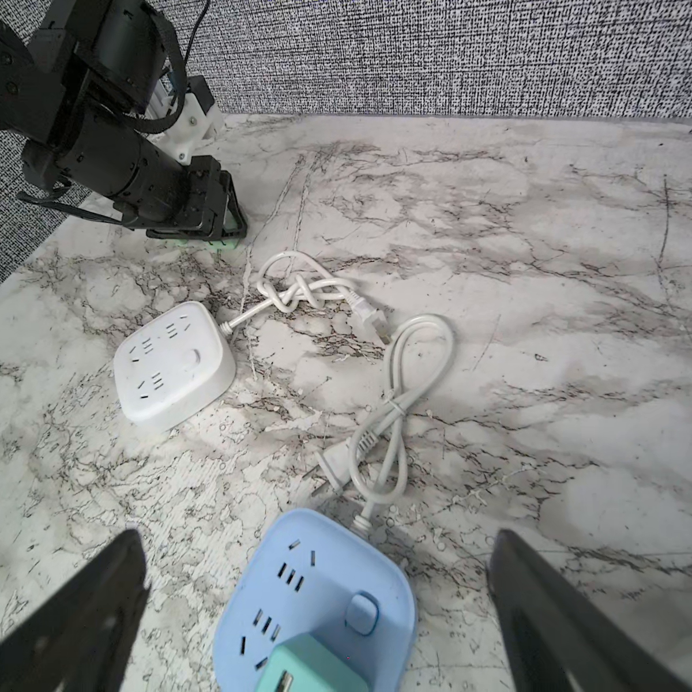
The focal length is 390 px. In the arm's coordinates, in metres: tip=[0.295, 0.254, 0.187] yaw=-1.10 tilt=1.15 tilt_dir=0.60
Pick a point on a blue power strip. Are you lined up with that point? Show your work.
Blue power strip: pixel (322, 575)
Where the gripper would land if it went straight down: (396, 613)
Error right in the image ≈ -0.040 m
Error up in the image ≈ 0.017 m
Image right, in the arm's axes = (cos(yaw), sin(yaw)) = (cos(-1.10), sin(-1.10)) = (0.454, -0.891)
Image up, in the arm's axes = (-sin(yaw), cos(yaw)) = (0.891, 0.454)
Move = error right · image right + error up · image up = -0.040 · (0.454, -0.891) + 0.017 · (0.891, 0.454) = (-0.003, 0.043) m
Target = tip + move = (0.295, 0.254) + (-0.003, 0.043) = (0.292, 0.297) m
Length of the move = √((-0.003)² + 0.043²) = 0.043 m
Lined up (within 0.02 m)? 0.043 ≥ 0.02, so no
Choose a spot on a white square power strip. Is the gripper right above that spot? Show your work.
White square power strip: pixel (172, 366)
Where the gripper would land if it went straight down: (396, 613)
Error right in the image ≈ -0.178 m
Error up in the image ≈ 0.171 m
Image right, in the arm's axes = (cos(yaw), sin(yaw)) = (cos(-1.10), sin(-1.10)) = (0.454, -0.891)
Image up, in the arm's axes = (-sin(yaw), cos(yaw)) = (0.891, 0.454)
Move = error right · image right + error up · image up = -0.178 · (0.454, -0.891) + 0.171 · (0.891, 0.454) = (0.072, 0.236) m
Target = tip + move = (0.295, 0.254) + (0.072, 0.236) = (0.367, 0.490) m
Length of the move = √(0.072² + 0.236²) = 0.247 m
Lined up (within 0.02 m)? 0.247 ≥ 0.02, so no
